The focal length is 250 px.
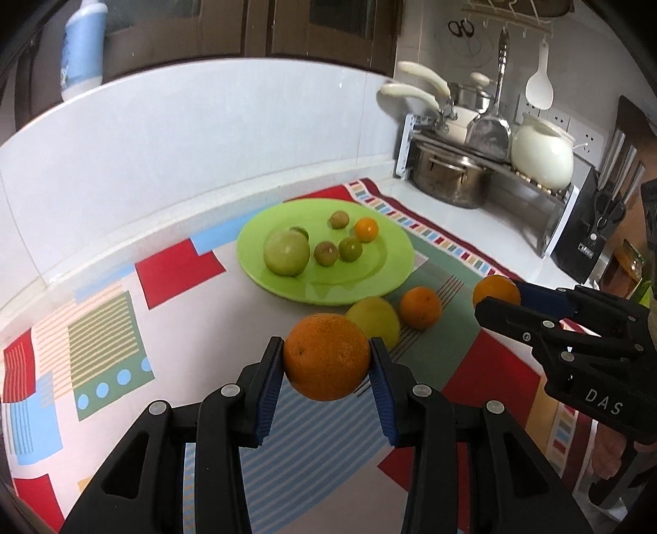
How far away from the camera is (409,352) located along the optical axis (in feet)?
0.717

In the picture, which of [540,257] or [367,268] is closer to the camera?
[367,268]

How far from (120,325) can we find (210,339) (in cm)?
11.8

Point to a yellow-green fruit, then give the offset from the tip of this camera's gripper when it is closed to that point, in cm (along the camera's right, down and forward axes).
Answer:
(376, 318), offset (4.0, -0.3, 6.2)

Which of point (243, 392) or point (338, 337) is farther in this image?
point (338, 337)

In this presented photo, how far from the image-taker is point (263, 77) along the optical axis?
0.257 metres

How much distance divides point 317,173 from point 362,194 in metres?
0.095

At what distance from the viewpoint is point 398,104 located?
45.8cm

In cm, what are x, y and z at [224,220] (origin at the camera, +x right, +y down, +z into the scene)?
(-14.5, -8.3, 33.7)

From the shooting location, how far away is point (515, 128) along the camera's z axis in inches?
13.37

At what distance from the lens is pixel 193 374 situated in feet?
0.604

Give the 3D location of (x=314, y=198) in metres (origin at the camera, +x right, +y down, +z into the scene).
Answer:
(-0.019, -0.135, 0.408)

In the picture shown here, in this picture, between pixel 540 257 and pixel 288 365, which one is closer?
pixel 288 365

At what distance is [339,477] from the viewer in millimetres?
136

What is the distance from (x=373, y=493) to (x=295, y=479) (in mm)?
56

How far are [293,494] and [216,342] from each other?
5.77 inches

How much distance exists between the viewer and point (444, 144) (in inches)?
16.93

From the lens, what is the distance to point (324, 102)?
34.7cm
